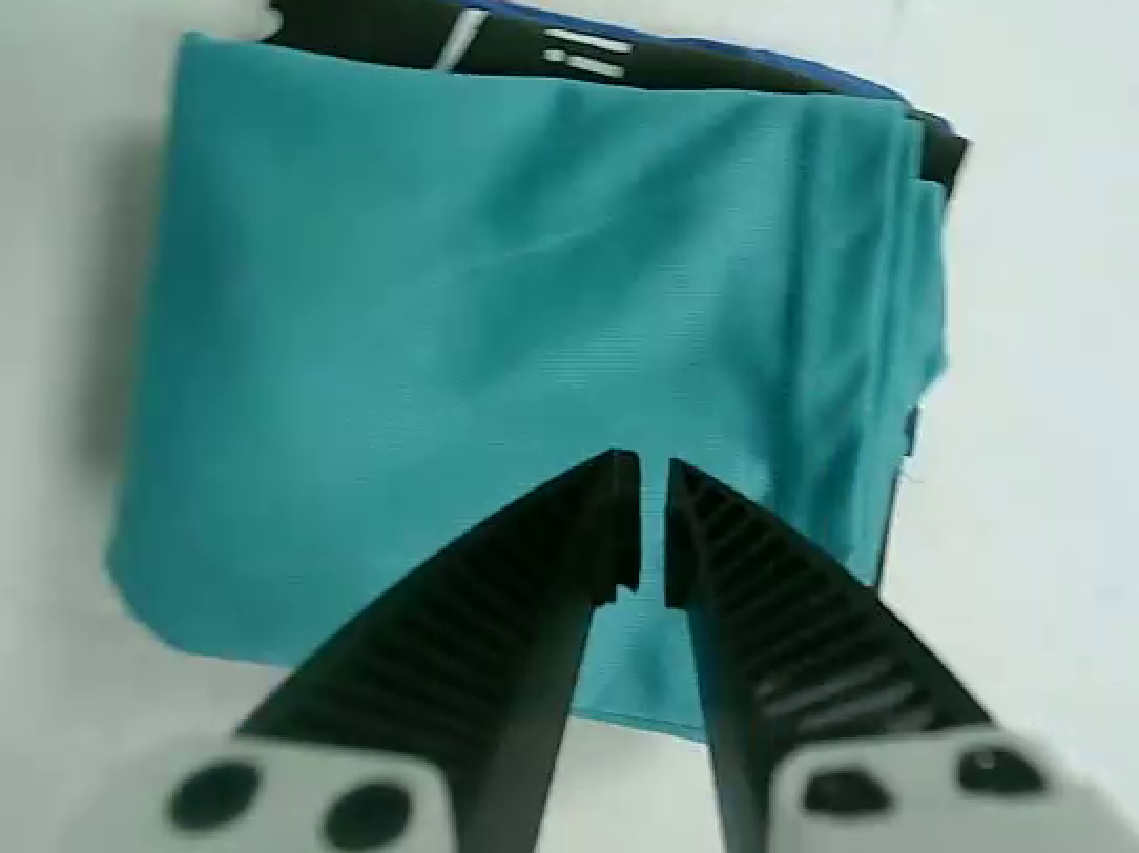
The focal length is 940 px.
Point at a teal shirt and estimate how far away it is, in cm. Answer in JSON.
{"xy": [503, 305], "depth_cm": 19.9}
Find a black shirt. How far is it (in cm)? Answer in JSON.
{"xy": [358, 24], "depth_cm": 21.6}
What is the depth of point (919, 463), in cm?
29.8
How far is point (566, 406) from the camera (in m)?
0.200
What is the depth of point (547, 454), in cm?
19.9
